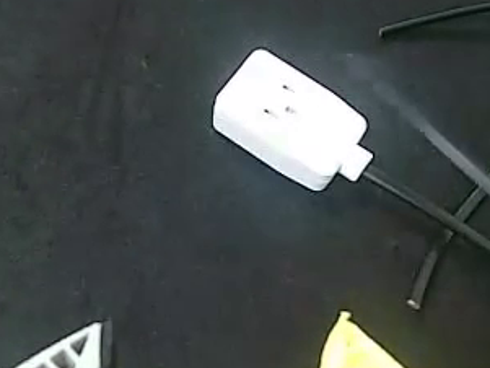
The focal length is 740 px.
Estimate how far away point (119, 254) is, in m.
0.261
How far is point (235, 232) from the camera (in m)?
0.263
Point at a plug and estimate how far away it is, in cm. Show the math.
Pixel: (274, 113)
Edges: (230, 82), (363, 170)
Size in pixels = √((363 − 230)² + (170 − 82)²) = 159 px
Physical size ≈ 5.5 cm
Depth = focal length × physical size / size in pixels = 740 × 5.5 / 159 = 25.6 cm
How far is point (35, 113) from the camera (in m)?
0.279
